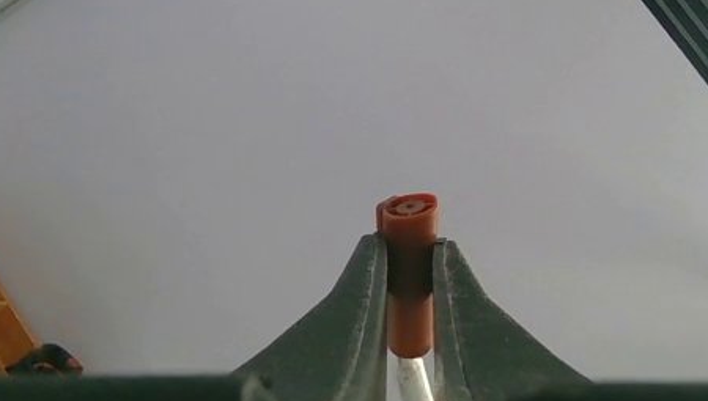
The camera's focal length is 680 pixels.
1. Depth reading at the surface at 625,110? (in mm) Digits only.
839
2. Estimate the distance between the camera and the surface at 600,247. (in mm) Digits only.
840
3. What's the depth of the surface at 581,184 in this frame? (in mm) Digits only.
844
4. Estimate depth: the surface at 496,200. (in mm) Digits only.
859
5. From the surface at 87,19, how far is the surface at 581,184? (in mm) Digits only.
686
